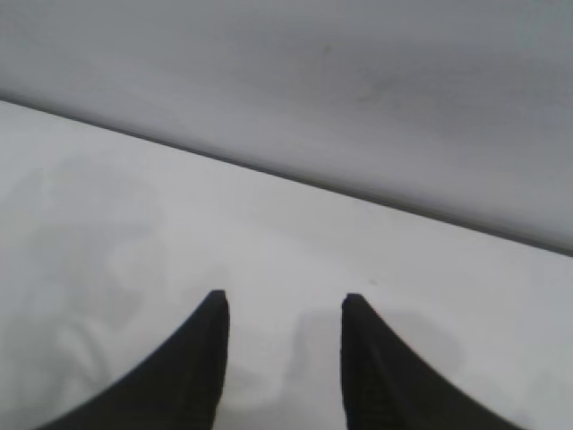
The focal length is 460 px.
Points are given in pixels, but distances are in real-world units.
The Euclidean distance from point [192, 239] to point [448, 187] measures 0.197 m.
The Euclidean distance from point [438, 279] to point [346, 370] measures 0.229 m.
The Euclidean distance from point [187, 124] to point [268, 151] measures 0.075 m.
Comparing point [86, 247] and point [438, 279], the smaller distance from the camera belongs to point [438, 279].
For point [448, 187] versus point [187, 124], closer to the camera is point [448, 187].
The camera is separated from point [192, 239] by 0.366 m.
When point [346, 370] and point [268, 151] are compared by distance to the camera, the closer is point [346, 370].
